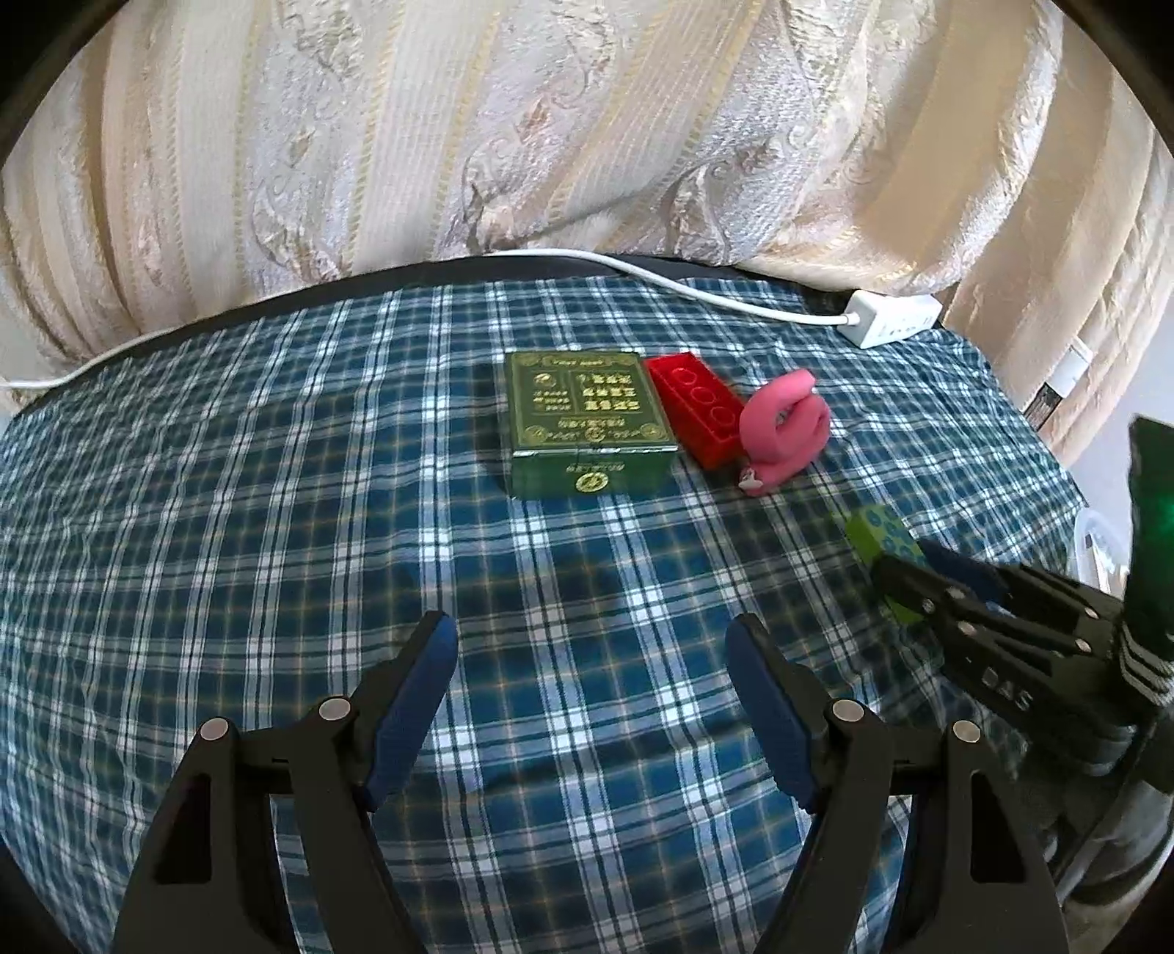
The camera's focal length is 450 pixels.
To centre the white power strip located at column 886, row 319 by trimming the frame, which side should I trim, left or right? Left
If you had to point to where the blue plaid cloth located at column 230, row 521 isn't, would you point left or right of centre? Right
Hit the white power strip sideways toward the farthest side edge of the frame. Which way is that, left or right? Left
